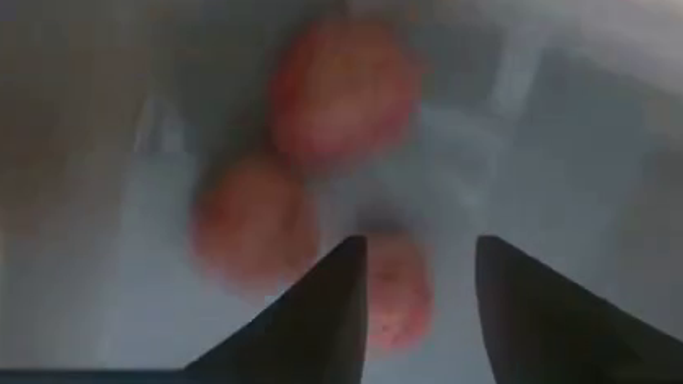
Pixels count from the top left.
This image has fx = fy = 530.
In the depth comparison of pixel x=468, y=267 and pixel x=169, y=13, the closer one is pixel x=169, y=13.
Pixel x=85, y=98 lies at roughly 12 centimetres from the camera.
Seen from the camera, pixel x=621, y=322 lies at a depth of 7 centimetres.
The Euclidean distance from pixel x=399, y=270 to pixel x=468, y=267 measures 3 centimetres.
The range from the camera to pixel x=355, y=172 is 13 centimetres.
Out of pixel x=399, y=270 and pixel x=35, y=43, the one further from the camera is pixel x=399, y=270.
